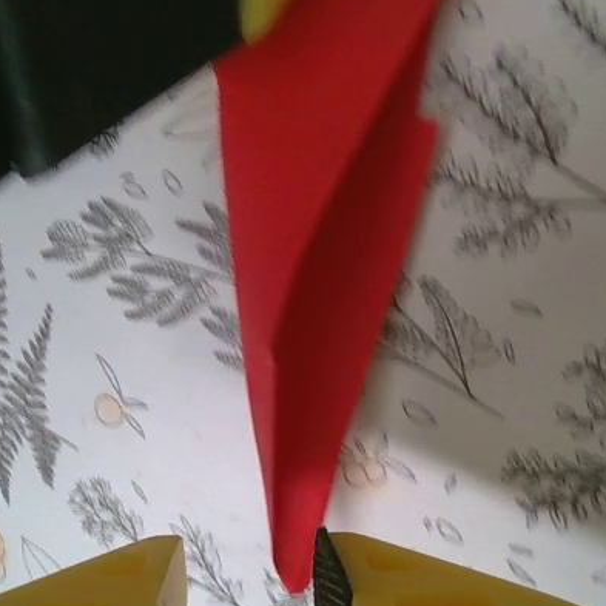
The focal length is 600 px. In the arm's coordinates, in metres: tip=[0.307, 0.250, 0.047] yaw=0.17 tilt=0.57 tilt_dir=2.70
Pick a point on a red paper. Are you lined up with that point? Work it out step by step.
Red paper: pixel (326, 142)
Going straight down, the gripper lands at: (318, 496)
Gap right in the picture ≈ 0.003 m
Gap up in the picture ≈ 0.066 m
Picture right, in the arm's axes = (cos(yaw), sin(yaw)) = (cos(0.17), sin(0.17)) = (0.986, 0.169)
Picture up, in the arm's axes = (-sin(yaw), cos(yaw)) = (-0.169, 0.986)
Move = gap right × picture right + gap up × picture up = 0.003 × (0.986, 0.169) + 0.066 × (-0.169, 0.986) = (-0.008, 0.066) m
Target = tip + move = (0.307, 0.250) + (-0.008, 0.066) = (0.299, 0.316) m
Distance to move = √((-0.008)² + 0.066²) = 0.066 m
Lined up (within 0.02 m)? 0.066 ≥ 0.02, so no
